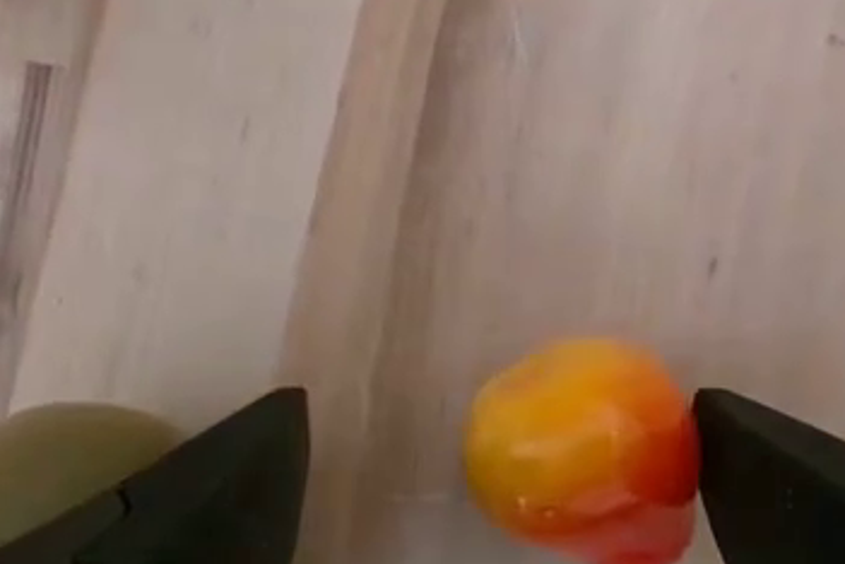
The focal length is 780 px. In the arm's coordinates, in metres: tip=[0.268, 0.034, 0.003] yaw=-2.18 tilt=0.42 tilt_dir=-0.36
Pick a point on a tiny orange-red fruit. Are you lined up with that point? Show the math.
Tiny orange-red fruit: pixel (581, 432)
Where the gripper would land: (507, 429)
Error right in the picture ≈ 0.010 m
Error up in the picture ≈ 0.002 m
Picture right, in the arm's axes = (cos(yaw), sin(yaw)) = (cos(-2.18), sin(-2.18)) = (-0.572, -0.820)
Picture up, in the arm's axes = (-sin(yaw), cos(yaw)) = (0.820, -0.572)
Move = error right * picture right + error up * picture up = 0.010 * (-0.572, -0.820) + 0.002 * (0.820, -0.572) = (-0.004, -0.009) m
Target = tip + move = (0.268, 0.034) + (-0.004, -0.009) = (0.264, 0.025) m
Length of the move = sqrt((-0.004)^2 + (-0.009)^2) = 0.010 m
Lined up (within 0.02 m)? 0.010 < 0.02, so yes
